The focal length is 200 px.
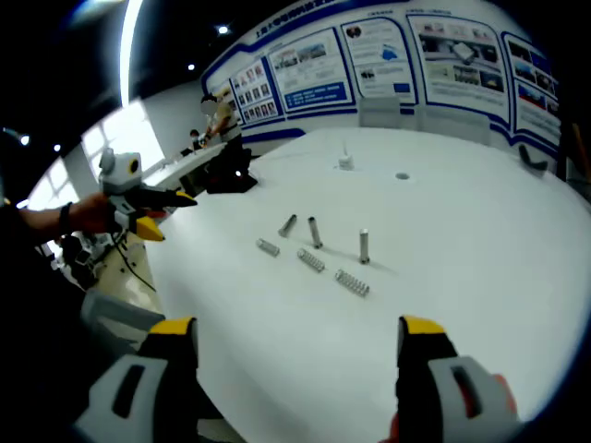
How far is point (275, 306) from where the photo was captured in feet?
0.83

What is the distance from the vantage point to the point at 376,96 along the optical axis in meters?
1.64

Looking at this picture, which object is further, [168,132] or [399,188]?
[168,132]

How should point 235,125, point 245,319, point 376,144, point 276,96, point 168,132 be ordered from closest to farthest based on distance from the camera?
point 245,319, point 376,144, point 235,125, point 276,96, point 168,132

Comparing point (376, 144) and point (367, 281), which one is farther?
point (376, 144)

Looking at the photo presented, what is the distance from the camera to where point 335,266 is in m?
0.29

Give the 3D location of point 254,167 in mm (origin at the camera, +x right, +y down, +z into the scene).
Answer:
(-192, -264, 794)

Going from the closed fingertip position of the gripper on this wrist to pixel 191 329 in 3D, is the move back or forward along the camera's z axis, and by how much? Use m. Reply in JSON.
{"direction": "back", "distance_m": 0.045}

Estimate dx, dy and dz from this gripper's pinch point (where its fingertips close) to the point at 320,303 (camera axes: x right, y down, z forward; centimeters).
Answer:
(2.5, 3.7, 11.7)

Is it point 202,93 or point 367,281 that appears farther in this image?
point 202,93

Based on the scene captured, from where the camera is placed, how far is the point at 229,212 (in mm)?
518

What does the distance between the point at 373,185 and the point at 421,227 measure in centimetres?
18.3

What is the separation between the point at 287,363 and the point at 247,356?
0.06m

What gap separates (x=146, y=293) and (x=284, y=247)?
1959mm

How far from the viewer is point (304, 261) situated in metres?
0.31

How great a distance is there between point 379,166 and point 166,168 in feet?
9.74

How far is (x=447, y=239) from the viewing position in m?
0.26

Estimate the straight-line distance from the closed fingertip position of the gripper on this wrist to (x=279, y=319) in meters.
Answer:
0.13

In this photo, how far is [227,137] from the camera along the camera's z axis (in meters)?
2.24

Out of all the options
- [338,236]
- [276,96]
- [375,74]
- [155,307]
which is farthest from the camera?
[276,96]

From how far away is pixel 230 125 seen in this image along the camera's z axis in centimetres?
217.8

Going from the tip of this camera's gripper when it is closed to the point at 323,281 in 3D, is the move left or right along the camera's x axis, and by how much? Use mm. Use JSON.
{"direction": "right", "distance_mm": 32}

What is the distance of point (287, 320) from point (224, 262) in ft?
0.61

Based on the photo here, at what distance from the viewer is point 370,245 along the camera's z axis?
11.71 inches

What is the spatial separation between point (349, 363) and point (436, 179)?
1.531 feet

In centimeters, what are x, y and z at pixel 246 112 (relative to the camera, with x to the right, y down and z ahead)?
(-99.2, -219.5, 307.9)

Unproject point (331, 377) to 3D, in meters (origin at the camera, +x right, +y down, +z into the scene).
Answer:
(0.035, 0.161, 0.161)
